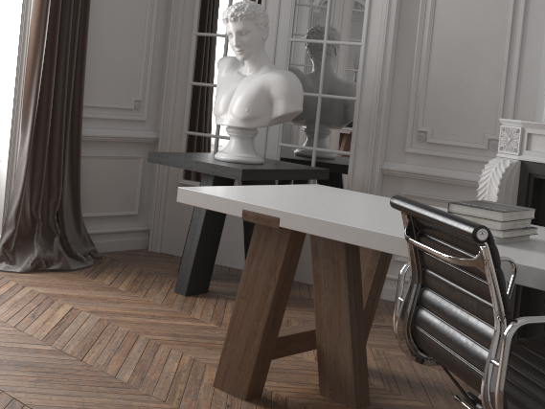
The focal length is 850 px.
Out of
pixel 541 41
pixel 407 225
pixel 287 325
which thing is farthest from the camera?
pixel 541 41

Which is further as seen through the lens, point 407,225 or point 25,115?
point 25,115

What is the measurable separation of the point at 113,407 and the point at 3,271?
6.63 feet

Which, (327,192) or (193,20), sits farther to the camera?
(193,20)

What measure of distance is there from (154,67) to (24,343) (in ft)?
8.56

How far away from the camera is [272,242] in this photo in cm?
315

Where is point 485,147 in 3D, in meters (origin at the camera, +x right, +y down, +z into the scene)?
(1.20, -0.33, 4.88)

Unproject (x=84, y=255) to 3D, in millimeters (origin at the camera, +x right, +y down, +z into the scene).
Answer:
(-1164, 314, 5246)

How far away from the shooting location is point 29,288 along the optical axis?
449 centimetres

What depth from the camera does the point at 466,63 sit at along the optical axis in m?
4.90

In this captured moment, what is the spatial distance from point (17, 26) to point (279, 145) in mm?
1767

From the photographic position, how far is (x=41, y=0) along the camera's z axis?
482 cm

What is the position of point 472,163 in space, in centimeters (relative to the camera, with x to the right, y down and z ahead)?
(114, -24, 493)

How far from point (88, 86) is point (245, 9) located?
129 centimetres

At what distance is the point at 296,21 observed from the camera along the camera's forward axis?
526 centimetres

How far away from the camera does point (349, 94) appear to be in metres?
5.15

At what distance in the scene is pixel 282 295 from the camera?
10.5 ft

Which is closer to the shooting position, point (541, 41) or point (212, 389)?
point (212, 389)

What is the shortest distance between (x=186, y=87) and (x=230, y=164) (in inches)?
47.7

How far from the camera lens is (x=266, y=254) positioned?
125 inches

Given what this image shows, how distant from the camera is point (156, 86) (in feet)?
18.9

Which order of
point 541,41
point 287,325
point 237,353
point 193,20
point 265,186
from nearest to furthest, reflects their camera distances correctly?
point 237,353 < point 265,186 < point 287,325 < point 541,41 < point 193,20

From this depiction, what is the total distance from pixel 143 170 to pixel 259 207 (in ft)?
9.33
